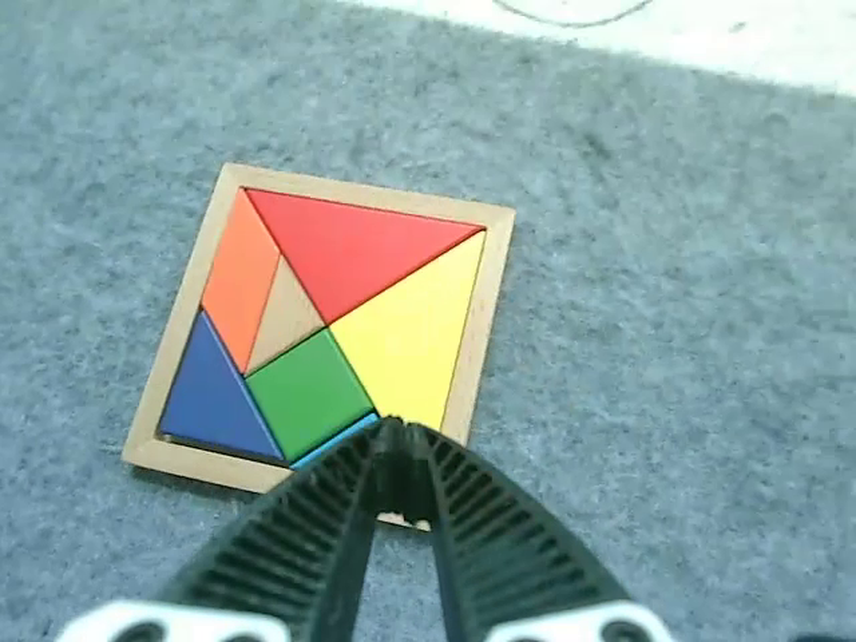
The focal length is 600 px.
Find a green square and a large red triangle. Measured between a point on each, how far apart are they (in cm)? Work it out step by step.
Green square: pixel (310, 395), depth ≈ 21.4 cm
Large red triangle: pixel (345, 253), depth ≈ 22.8 cm
Offset in the image plane ≈ 5.3 cm
Depth offset = 22.8 − 21.4 = 1.4 cm
Total distance = √(offset in the image plane² + depth offset²) = √(5.3² + 1.4²) = 5.5 cm
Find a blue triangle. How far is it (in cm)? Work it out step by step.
Pixel: (209, 408)
Opposite edges: (160, 427), (245, 383)
Size in pixels = √((245 − 160)² + (427 − 383)²) = 96 px
Actual size ≈ 3.3 cm
Distance from the camera = focal length × actual size ÷ size in pixels = 600 × 3.3 ÷ 96 = 20.6 cm
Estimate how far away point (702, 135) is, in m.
0.24
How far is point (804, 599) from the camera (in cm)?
19.2
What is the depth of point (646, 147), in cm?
24.0
